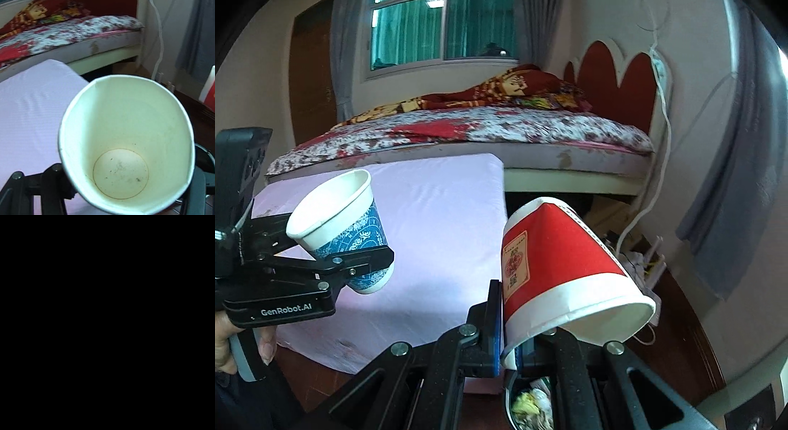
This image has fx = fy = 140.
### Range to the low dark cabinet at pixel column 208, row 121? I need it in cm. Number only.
82.6

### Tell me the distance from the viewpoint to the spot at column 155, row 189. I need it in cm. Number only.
8.2

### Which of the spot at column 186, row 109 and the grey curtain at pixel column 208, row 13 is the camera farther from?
spot at column 186, row 109

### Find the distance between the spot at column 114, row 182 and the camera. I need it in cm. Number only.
10.9

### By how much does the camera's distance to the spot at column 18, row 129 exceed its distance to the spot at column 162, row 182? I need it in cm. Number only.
19.5

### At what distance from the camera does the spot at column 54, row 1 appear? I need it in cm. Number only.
111.4

